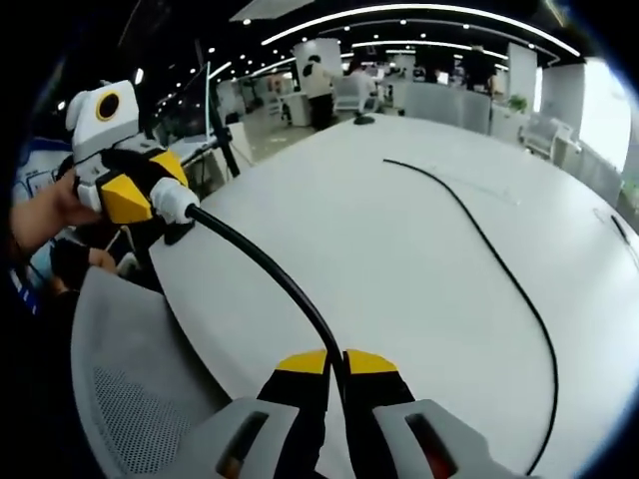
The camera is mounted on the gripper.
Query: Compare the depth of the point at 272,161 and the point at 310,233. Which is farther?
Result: The point at 272,161
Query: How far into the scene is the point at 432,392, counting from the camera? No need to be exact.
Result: Around 16 cm
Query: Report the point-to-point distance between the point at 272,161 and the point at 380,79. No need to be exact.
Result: Around 327 cm
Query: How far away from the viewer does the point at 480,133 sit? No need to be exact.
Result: Around 71 cm
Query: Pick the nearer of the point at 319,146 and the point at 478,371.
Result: The point at 478,371
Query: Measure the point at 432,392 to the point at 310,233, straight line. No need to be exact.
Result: Around 29 cm
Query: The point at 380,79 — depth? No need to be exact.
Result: Around 254 cm
